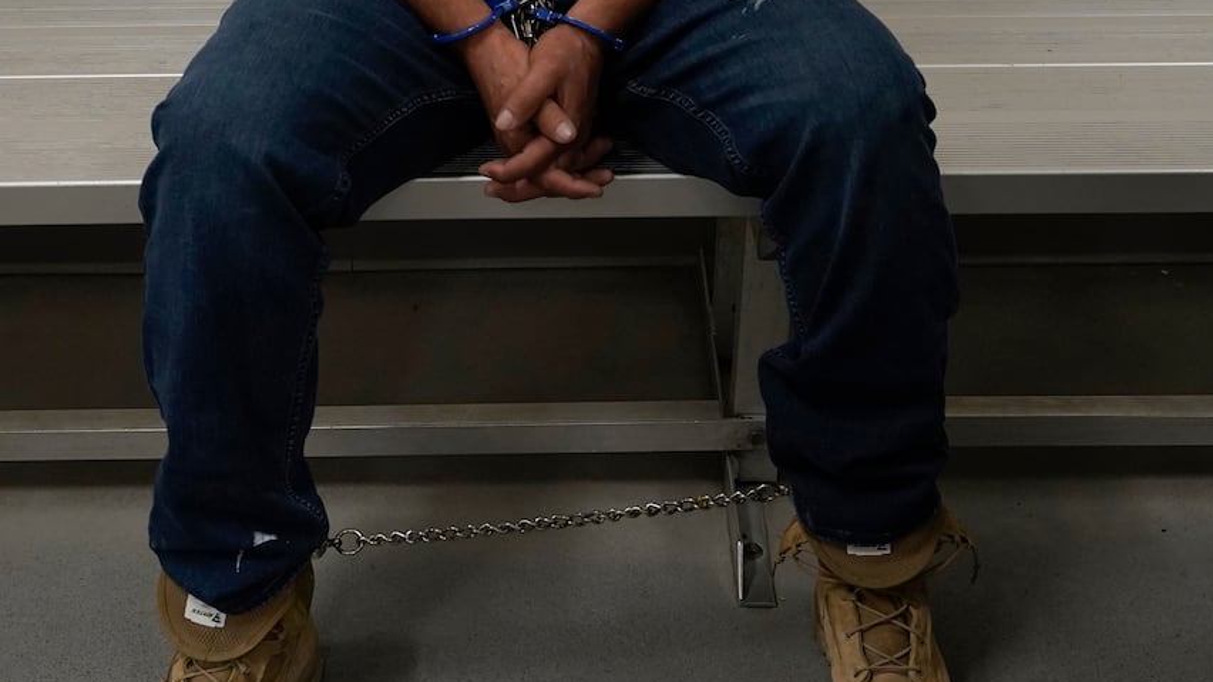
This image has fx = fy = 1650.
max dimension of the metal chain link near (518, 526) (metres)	0.4
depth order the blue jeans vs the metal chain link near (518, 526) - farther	metal chain link
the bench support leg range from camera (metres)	1.4
